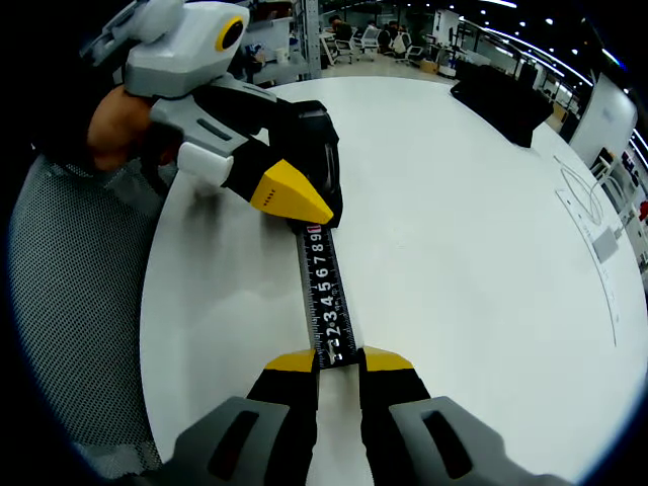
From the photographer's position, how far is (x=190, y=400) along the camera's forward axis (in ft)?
0.336

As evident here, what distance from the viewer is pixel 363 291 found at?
5.66 inches

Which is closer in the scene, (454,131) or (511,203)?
(511,203)

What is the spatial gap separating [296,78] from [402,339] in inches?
42.92

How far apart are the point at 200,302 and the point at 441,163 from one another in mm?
279

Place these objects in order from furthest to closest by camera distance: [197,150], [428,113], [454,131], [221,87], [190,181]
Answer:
[428,113], [454,131], [190,181], [221,87], [197,150]

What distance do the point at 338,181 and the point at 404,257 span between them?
0.073 metres

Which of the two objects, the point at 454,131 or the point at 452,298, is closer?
the point at 452,298

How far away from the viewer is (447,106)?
0.313m

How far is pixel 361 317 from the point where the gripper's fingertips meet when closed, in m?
0.025

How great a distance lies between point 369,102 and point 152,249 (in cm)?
37.9

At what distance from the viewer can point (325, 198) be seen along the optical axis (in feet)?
0.452

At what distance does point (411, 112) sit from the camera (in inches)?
11.13

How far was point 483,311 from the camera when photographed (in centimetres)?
12.8

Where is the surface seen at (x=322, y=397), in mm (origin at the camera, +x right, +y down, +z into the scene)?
(-5, 91, 109)

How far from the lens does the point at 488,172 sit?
0.207m

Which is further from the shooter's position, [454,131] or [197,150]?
[454,131]

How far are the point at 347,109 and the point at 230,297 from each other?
306 mm

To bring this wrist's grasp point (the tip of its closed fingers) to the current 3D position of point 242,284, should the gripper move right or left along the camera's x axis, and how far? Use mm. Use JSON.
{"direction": "left", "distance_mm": 70}

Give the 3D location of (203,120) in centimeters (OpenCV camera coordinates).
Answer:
(-7.8, -7.8, 9.7)

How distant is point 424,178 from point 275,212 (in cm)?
15.7

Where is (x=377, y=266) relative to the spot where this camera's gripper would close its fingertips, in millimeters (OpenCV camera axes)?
(29, -49, 27)

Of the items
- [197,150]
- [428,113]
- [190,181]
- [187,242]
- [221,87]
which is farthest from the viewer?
[428,113]

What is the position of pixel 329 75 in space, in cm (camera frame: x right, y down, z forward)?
(-2.5, -263.2, 247.2)

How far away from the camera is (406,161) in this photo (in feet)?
0.697

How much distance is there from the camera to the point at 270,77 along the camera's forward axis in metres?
0.689

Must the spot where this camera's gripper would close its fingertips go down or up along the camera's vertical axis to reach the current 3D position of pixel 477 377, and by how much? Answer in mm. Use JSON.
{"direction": "down", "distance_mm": 28}
